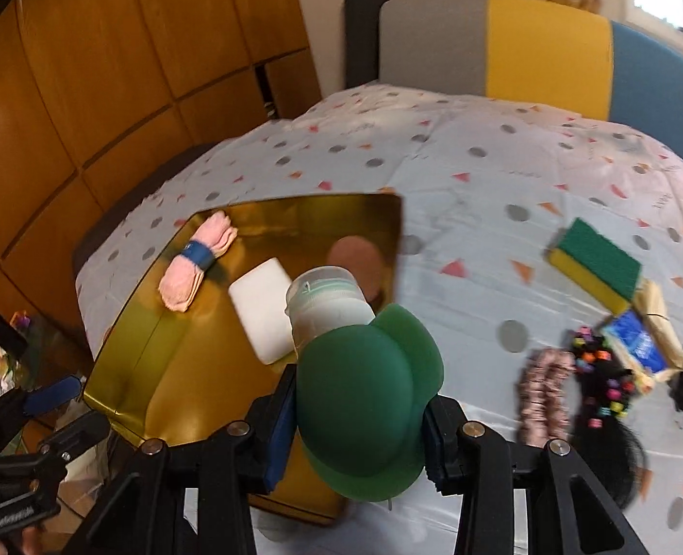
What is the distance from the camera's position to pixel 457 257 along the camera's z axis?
0.923ft

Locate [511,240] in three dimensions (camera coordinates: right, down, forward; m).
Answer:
(0.184, -0.043, 0.285)

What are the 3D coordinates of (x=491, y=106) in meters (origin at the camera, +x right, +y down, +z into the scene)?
(0.396, -0.468, 0.635)

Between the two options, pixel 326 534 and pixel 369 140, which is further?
pixel 369 140

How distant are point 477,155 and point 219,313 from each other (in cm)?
44.0

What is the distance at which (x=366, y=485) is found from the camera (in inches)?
3.12

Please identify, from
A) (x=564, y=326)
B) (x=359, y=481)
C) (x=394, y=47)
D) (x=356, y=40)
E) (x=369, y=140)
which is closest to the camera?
(x=359, y=481)

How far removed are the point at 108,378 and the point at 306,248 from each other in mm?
266

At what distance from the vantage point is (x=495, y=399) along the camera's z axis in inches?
7.30

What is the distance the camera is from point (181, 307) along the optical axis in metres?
0.301

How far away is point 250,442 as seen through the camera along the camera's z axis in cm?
6.8

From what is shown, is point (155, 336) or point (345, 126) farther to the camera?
point (345, 126)

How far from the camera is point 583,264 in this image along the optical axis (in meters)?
0.216

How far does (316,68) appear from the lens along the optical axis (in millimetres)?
1254

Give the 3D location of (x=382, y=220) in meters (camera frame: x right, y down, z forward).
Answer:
(0.042, -0.060, 0.304)

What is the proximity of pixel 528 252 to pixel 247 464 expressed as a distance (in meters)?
0.311

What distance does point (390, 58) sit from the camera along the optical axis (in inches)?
31.83

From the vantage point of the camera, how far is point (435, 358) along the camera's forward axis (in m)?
0.088

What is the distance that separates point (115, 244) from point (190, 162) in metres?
0.313

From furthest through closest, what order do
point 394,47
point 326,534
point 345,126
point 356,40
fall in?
point 356,40, point 394,47, point 345,126, point 326,534

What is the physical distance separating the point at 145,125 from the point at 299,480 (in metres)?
1.050

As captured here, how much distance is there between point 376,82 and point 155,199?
0.825 meters

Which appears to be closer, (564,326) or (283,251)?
(564,326)
